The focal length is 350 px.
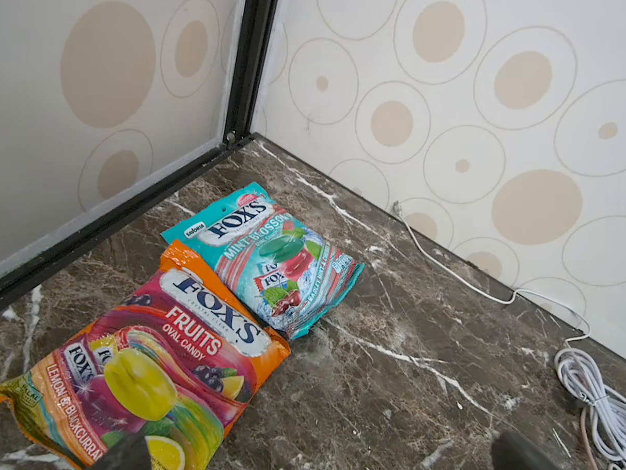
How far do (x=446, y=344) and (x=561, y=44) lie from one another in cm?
32.9

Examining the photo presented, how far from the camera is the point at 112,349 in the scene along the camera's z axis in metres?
0.226

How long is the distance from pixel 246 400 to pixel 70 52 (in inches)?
11.28

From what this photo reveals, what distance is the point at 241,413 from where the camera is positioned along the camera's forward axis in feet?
0.788

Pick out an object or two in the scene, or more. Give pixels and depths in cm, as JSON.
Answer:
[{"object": "candy bag", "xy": [149, 376], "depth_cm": 22.4}]

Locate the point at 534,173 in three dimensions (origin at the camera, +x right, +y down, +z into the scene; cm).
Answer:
(28.9, -7.3, 45.0)

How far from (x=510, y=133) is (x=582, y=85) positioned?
0.266 feet

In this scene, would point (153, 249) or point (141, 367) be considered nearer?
point (141, 367)

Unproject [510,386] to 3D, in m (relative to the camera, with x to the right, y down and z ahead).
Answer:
(0.215, 0.155, 0.365)

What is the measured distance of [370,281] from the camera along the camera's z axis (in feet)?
1.308

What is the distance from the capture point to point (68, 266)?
0.940ft

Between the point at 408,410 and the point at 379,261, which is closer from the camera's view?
the point at 408,410

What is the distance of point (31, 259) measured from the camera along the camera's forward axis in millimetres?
330

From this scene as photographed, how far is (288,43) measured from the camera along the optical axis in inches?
19.38

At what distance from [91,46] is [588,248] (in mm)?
608

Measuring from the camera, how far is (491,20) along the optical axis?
395 millimetres

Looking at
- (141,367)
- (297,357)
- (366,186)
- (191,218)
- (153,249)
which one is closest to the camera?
(141,367)

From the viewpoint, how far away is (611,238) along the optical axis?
17.73 inches
